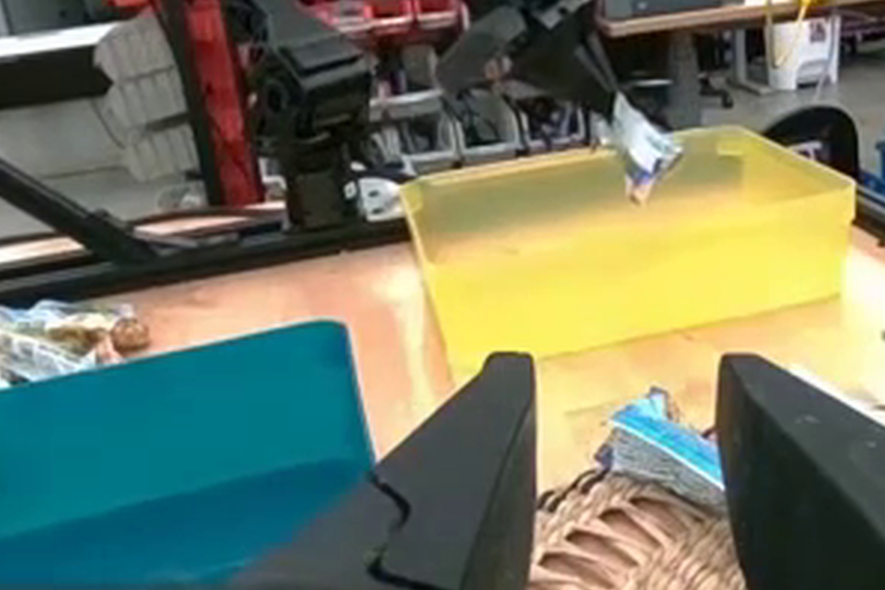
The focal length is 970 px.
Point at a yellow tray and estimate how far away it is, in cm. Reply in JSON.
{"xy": [567, 269], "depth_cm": 52.1}
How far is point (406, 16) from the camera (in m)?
2.396
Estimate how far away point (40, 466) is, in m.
0.427
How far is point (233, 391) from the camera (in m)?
0.441
